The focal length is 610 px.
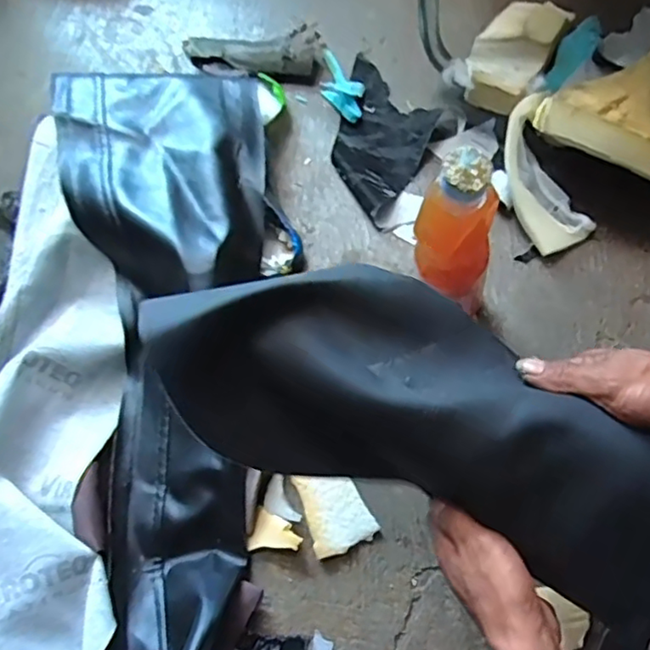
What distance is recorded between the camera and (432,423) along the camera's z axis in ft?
1.291

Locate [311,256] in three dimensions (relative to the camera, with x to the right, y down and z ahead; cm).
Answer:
(-1.0, -6.8, 67.9)

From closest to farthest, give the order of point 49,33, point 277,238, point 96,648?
point 96,648, point 277,238, point 49,33

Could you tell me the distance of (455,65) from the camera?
0.681 m

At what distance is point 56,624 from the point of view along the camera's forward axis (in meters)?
0.504

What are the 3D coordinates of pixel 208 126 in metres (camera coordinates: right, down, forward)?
(-0.110, -0.191, 0.676)

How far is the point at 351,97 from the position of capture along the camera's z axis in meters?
0.730

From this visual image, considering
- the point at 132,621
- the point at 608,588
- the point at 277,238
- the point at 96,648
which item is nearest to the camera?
the point at 608,588

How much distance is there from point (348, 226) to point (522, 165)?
192 mm

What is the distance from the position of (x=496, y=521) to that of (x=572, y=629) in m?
0.188

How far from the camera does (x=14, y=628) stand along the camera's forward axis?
0.486 meters

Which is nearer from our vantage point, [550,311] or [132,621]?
[132,621]

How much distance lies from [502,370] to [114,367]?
15.20 inches

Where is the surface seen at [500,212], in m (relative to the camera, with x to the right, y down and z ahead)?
(0.187, -0.113, 0.645)

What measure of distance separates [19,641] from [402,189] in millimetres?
549

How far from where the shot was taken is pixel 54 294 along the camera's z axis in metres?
0.656

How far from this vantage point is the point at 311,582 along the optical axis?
552 millimetres

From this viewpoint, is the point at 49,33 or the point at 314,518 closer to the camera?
the point at 314,518

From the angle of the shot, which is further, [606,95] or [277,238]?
[277,238]

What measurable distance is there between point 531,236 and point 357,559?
371 millimetres

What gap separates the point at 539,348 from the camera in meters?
0.597

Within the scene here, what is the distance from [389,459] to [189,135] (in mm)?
414

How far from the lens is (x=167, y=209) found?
0.624 m
